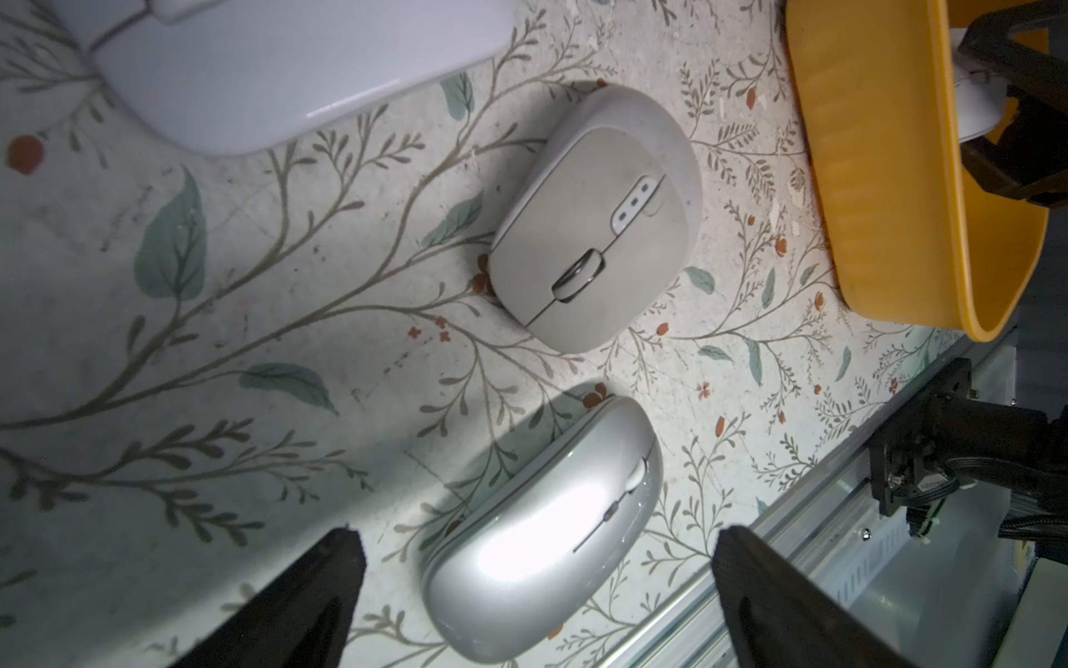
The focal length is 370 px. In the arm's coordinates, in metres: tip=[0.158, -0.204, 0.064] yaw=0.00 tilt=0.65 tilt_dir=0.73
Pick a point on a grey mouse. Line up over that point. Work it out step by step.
Grey mouse: at (528, 558)
Going straight down, the gripper lands at: (466, 470)
Offset right in the picture ~ 0.015 m
Offset up in the picture ~ -0.025 m
Picture right, in the arm's axes = (cos(yaw), sin(yaw)) = (cos(0.00), sin(0.00)) = (1.000, 0.000)
Picture up, in the arm's axes = (-sin(yaw), cos(yaw)) = (0.000, 1.000)
Move = offset right * picture right + offset up * picture up = 0.015 * (1.000, 0.000) + (-0.025) * (0.000, 1.000) = (0.015, -0.025) m
Target = tip + move = (0.158, -0.204) + (0.015, -0.025) = (0.173, -0.229) m
Distance to move = sqrt(0.015**2 + (-0.025)**2) = 0.029 m
Lined up before the move (within 0.02 m)? 0.029 >= 0.02, so no
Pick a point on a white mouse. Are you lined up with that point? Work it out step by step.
White mouse: at (595, 240)
Going straight down, the gripper lands at: (466, 470)
Offset right in the picture ~ 0.032 m
Offset up in the picture ~ 0.076 m
Picture right, in the arm's axes = (cos(yaw), sin(yaw)) = (cos(0.00), sin(0.00)) = (1.000, 0.000)
Picture up, in the arm's axes = (-sin(yaw), cos(yaw)) = (0.000, 1.000)
Move = offset right * picture right + offset up * picture up = 0.032 * (1.000, 0.000) + 0.076 * (0.000, 1.000) = (0.032, 0.076) m
Target = tip + move = (0.158, -0.204) + (0.032, 0.076) = (0.190, -0.128) m
Distance to move = sqrt(0.032**2 + 0.076**2) = 0.082 m
Lined up (within 0.02 m)? 0.082 >= 0.02, so no
